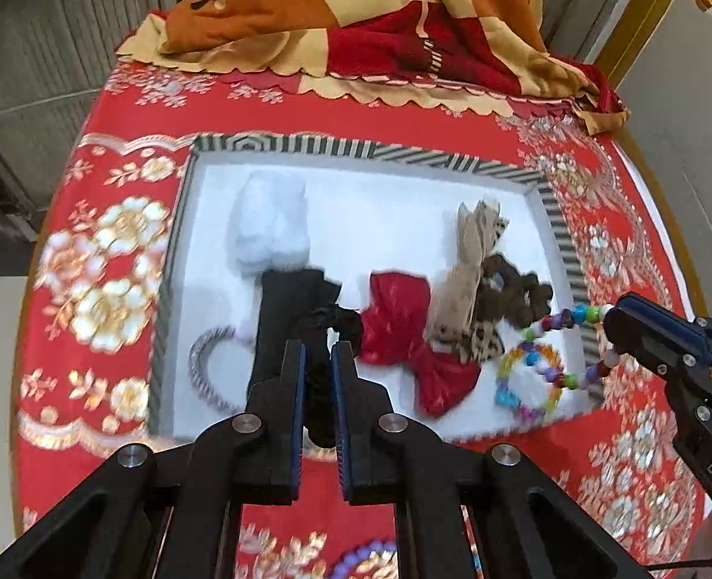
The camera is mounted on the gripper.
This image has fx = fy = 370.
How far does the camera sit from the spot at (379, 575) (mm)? 197 mm
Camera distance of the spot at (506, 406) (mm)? 258 mm
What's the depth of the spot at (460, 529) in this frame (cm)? 5.2 cm
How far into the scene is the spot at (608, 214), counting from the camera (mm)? 385 mm
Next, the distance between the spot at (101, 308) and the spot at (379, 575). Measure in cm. 27.6 cm
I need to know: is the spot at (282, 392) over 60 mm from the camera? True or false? true
